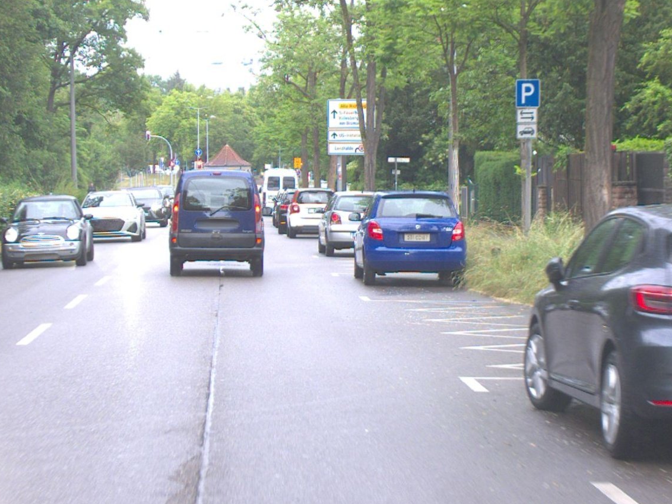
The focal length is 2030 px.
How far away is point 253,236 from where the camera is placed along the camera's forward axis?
33.7 meters

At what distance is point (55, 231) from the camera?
133ft

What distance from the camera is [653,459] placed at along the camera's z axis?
1144cm

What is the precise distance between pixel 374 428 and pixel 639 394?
2.26 m

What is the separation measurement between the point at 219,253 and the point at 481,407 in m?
19.5

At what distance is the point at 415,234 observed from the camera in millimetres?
31359

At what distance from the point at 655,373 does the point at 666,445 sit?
0.46m

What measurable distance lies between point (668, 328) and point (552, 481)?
3.44ft

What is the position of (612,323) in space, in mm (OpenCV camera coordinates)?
(1534, 391, 11367)

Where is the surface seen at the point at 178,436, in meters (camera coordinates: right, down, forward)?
(-0.96, 1.12, 12.43)

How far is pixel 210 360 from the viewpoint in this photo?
58.9ft

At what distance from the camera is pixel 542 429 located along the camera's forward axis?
1322cm

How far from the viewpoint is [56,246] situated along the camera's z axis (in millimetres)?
40347

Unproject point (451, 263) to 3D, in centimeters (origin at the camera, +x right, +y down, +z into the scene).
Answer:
(179, 18, 3159)

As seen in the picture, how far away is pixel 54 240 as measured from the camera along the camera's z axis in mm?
40501

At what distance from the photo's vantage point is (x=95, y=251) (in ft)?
133
